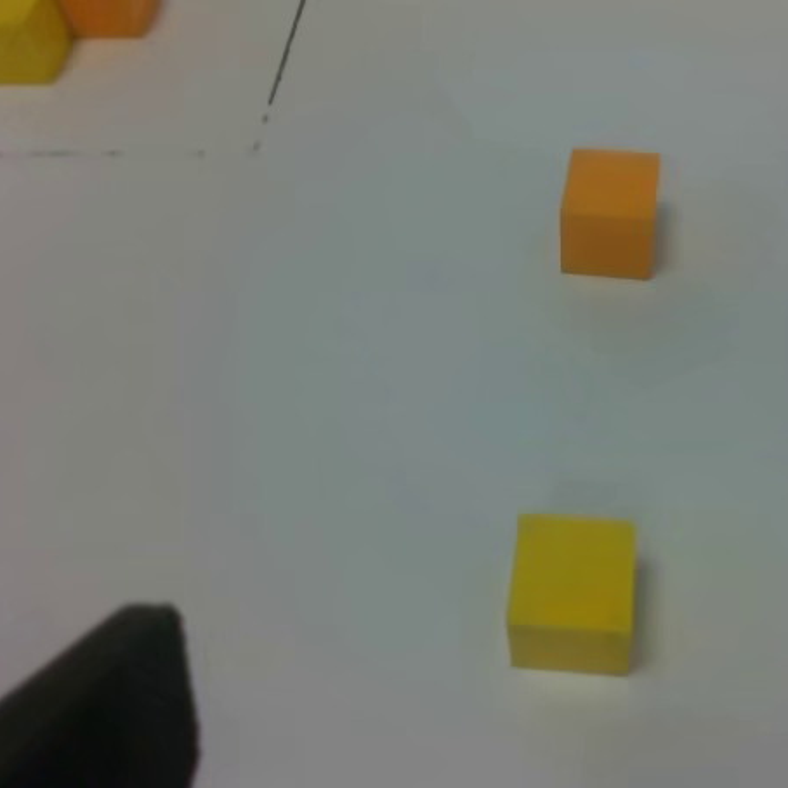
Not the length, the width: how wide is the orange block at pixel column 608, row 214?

3.3 cm

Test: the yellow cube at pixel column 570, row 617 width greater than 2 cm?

yes

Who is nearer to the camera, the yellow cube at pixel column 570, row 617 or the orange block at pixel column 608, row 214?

the yellow cube

